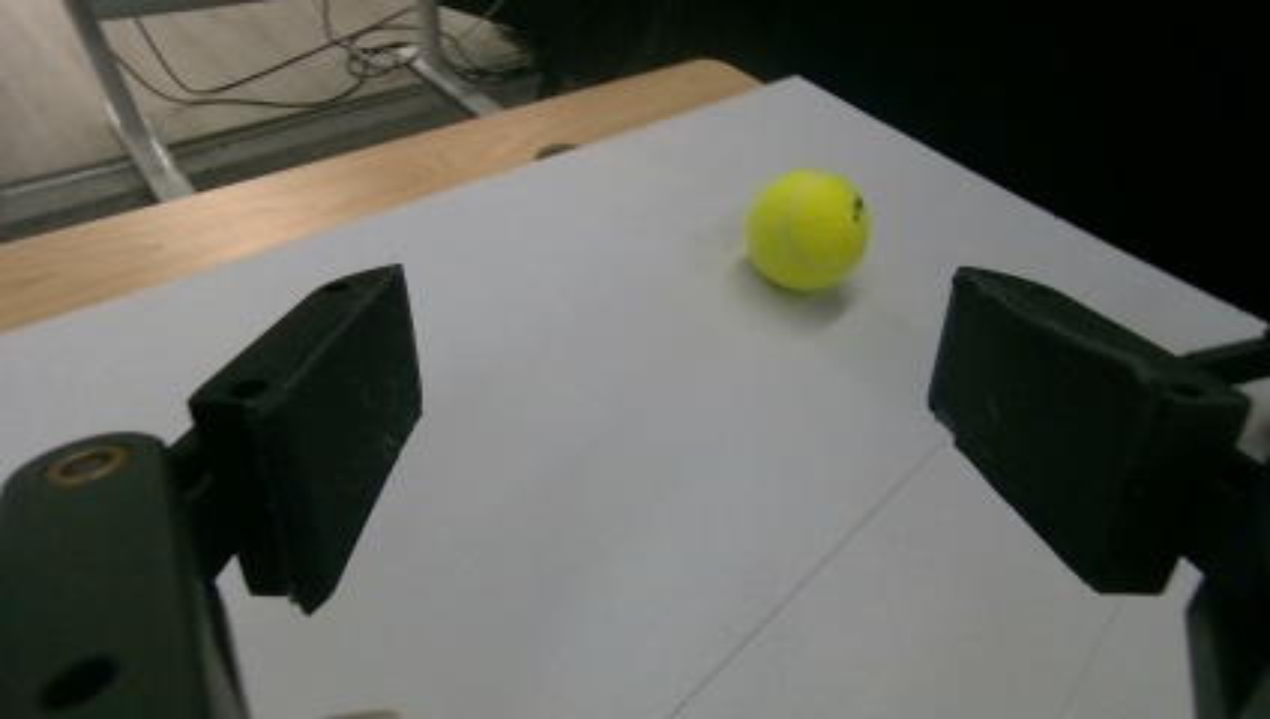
1. What's the camera depth reading for the tennis ball at (810, 211)? Reply in plain English.
Looking through the camera, the tennis ball at (810, 211) is about 33.6 cm away.
2. Any idea how wide the tennis ball at (810, 211) is? Reply in plain English.
To grasp the tennis ball at (810, 211), the gripper must open about 6.3 cm.
